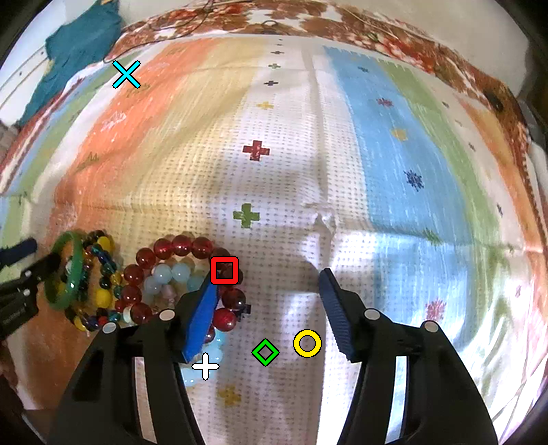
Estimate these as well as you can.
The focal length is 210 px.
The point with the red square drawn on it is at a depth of 114 mm.
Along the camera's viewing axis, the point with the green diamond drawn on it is 101 mm out.
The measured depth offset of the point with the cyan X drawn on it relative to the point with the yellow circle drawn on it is 128 mm.
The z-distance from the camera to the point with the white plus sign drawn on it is 95 mm.
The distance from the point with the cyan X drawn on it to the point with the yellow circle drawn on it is 451 mm.
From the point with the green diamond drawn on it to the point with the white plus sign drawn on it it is 36 mm.
